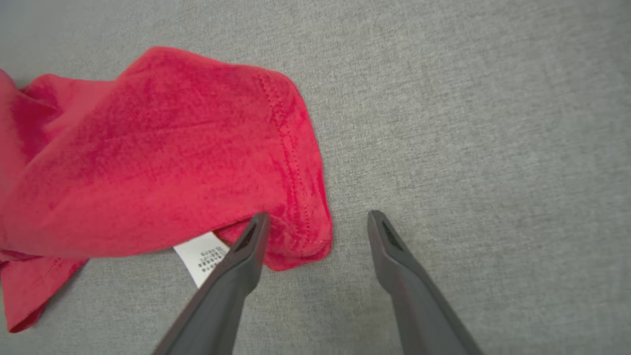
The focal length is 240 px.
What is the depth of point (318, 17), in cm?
13.1
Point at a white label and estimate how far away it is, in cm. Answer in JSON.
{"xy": [200, 257], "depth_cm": 11.3}
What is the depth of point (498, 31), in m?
0.103
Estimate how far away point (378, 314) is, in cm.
10.3
